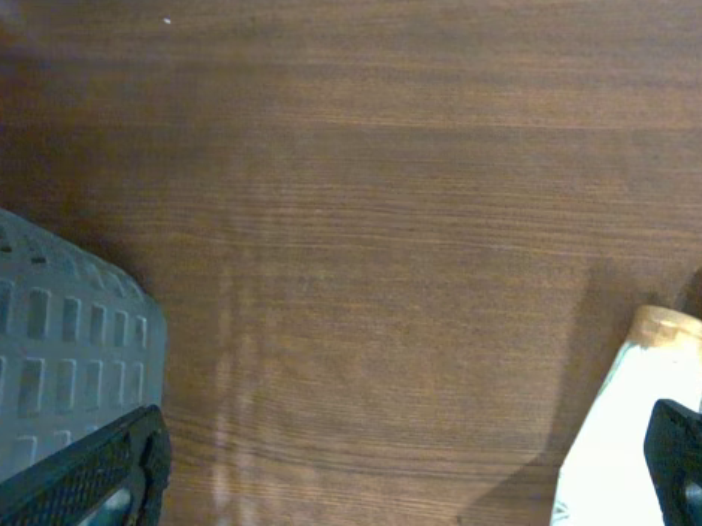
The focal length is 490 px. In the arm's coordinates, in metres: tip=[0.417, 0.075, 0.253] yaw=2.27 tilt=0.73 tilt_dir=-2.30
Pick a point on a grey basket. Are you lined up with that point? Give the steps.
Grey basket: at (48, 326)
Going straight down, the gripper lands at: (454, 402)
Error right in the picture ≈ -0.205 m
Error up in the picture ≈ 0.036 m
Picture right, in the arm's axes = (cos(yaw), sin(yaw)) = (cos(2.27), sin(2.27)) = (-0.644, 0.765)
Picture up, in the arm's axes = (-sin(yaw), cos(yaw)) = (-0.765, -0.644)
Move = error right * picture right + error up * picture up = -0.205 * (-0.644, 0.765) + 0.036 * (-0.765, -0.644) = (0.104, -0.180) m
Target = tip + move = (0.417, 0.075) + (0.104, -0.180) = (0.521, -0.105) m
Distance to move = sqrt(0.104^2 + (-0.180)^2) = 0.208 m
Lined up (within 0.02 m)? 0.208 >= 0.02, so no
